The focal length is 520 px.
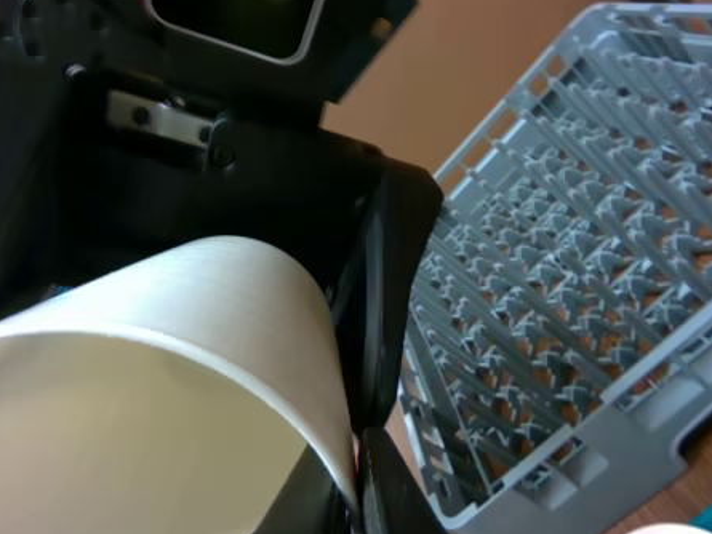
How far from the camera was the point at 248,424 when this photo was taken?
126 mm

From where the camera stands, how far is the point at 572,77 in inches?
28.75

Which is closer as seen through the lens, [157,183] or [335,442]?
[335,442]

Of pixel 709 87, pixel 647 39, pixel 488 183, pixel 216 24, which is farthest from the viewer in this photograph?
pixel 488 183

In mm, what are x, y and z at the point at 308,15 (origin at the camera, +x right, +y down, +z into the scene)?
(-13, -69, 140)

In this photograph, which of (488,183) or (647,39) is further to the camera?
(488,183)

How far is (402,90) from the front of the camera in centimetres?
83.5

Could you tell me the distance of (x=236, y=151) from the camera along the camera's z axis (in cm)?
15.0

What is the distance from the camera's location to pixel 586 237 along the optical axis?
1.902 ft

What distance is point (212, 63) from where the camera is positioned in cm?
14.3

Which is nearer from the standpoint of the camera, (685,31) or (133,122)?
(133,122)

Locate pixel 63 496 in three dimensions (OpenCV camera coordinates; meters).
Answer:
(-0.057, 0.045, 0.100)

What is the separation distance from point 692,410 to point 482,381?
0.790 ft

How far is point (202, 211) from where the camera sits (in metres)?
0.156

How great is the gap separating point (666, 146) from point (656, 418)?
0.332 meters

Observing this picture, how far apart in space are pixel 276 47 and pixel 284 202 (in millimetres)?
44

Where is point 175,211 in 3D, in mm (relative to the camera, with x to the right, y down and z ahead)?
(-54, -17, 155)

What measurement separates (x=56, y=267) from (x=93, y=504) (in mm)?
71

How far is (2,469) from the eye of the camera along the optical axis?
0.094 m

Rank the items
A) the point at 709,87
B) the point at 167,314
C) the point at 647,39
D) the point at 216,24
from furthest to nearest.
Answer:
the point at 647,39 → the point at 709,87 → the point at 216,24 → the point at 167,314

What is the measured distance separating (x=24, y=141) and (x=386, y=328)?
0.091 m

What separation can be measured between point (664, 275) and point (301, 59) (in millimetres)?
454

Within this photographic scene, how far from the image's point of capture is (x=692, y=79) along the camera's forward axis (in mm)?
553
